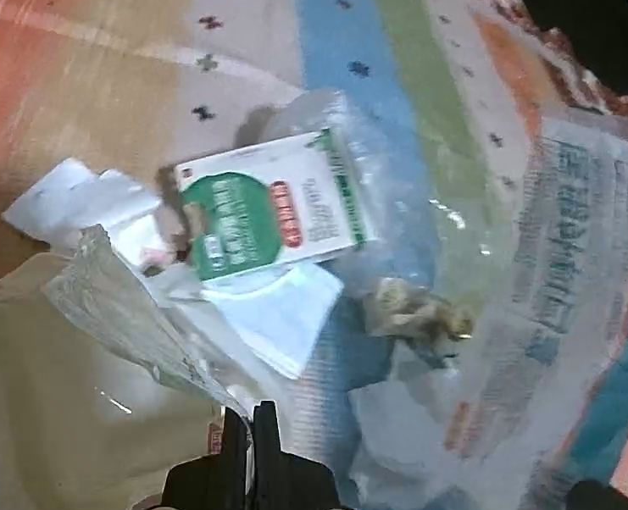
From the camera's point of view, is the spot at pixel <534, 77> or the spot at pixel <144, 206> farther away?

The spot at pixel <534, 77>.

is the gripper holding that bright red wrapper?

No, the wrapper in the gripper is a pale, whitish-beige one.

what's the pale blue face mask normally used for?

covering the nose and mouth

Estimate the distance that separates the point at <419, 317> and the green-and-white box at <270, 211>.

121mm.

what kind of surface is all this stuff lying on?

a colorful striped cloth

